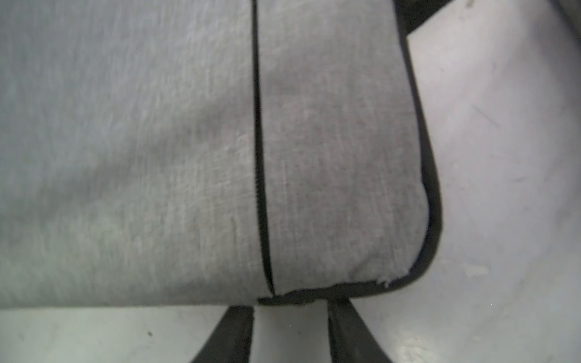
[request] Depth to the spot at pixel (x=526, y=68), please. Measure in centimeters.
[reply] About 10.5 centimeters from the camera.
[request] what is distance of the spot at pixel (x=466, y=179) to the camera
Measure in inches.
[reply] 3.9 inches.
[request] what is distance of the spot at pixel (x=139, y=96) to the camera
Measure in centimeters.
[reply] Around 8.5 centimeters.
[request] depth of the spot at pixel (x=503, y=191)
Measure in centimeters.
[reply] The spot at pixel (x=503, y=191) sits about 9.7 centimeters away.
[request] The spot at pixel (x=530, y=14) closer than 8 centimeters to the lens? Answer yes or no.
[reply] no
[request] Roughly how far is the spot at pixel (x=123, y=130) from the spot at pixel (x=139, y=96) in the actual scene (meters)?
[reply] Straight line: 0.015 meters.
